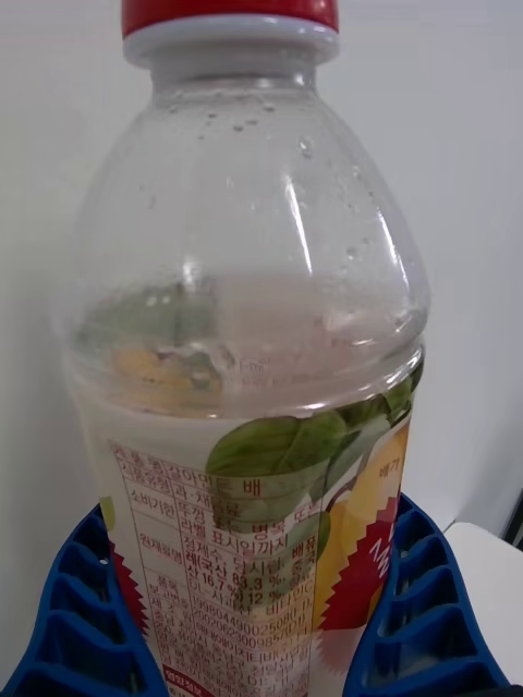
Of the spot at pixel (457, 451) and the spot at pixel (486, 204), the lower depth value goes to the spot at pixel (486, 204).
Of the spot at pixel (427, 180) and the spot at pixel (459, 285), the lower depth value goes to the spot at pixel (427, 180).
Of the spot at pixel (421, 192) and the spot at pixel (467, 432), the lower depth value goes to the spot at pixel (421, 192).
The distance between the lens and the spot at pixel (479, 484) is 70.4 centimetres.
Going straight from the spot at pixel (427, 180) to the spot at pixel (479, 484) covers 59.2 centimetres.
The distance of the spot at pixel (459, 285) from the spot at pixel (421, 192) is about 12.6 centimetres.
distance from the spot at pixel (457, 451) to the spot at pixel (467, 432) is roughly 2.8 centimetres
